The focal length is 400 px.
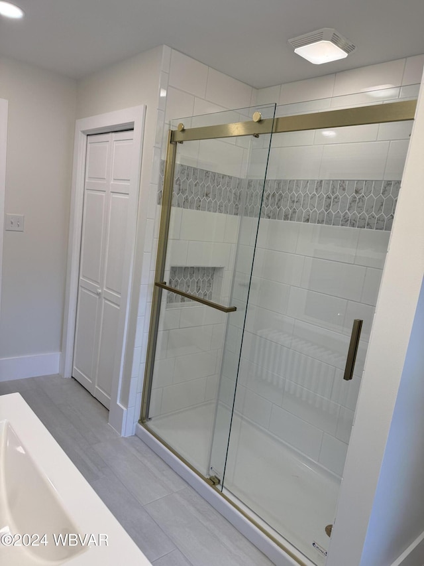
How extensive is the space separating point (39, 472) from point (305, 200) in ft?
6.29

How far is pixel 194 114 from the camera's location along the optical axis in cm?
251

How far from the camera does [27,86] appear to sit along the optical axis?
9.39 feet

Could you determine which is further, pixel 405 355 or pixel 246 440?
pixel 246 440

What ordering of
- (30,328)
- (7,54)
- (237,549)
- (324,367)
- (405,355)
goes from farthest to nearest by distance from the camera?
1. (30,328)
2. (7,54)
3. (324,367)
4. (237,549)
5. (405,355)

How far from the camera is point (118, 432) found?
2.65 m

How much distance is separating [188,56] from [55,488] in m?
2.34

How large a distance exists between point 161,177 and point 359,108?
1201 mm

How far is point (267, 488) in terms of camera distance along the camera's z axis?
2.13 m

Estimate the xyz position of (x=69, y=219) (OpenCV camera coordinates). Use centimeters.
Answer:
(-115, -51, 321)

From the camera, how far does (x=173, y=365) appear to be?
8.17ft

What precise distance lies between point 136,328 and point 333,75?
196 centimetres

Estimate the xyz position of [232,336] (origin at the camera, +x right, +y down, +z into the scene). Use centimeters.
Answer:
(11, 28, 210)

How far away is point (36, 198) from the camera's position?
3.05 meters

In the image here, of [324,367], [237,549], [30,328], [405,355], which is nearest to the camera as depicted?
[405,355]

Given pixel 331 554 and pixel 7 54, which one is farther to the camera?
pixel 7 54

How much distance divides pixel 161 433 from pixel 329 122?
202 centimetres

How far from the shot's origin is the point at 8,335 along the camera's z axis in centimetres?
311

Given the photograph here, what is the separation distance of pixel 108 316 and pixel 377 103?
2161 millimetres

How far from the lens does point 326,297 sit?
219cm

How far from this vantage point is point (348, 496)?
4.74 feet

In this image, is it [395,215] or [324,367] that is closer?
[395,215]

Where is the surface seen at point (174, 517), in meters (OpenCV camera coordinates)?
(-0.19, 1.18, 2.01)
